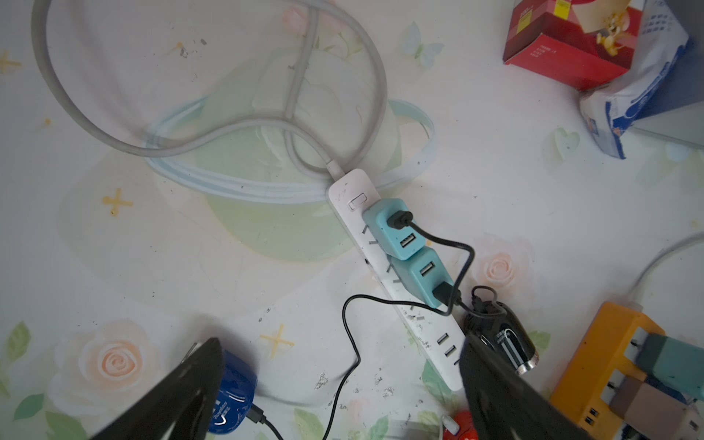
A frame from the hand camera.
**Is the white power strip beyond where the jaws end up after a 28 cm advance along their pointing direction? True or false?**
false

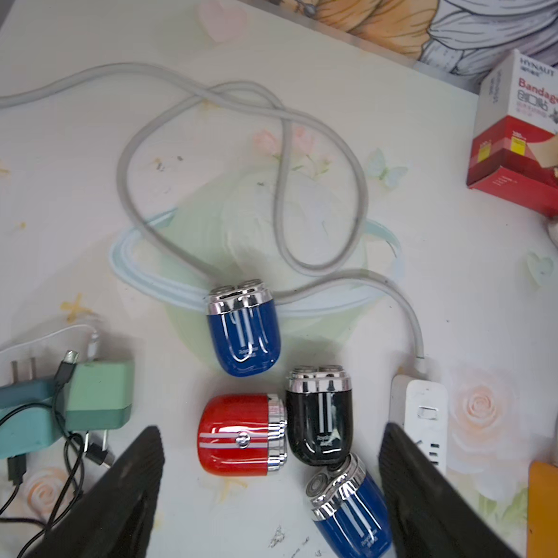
**Is the white power strip beyond where the jaws end up after a 6 cm advance along their pointing direction? True or false?**
true

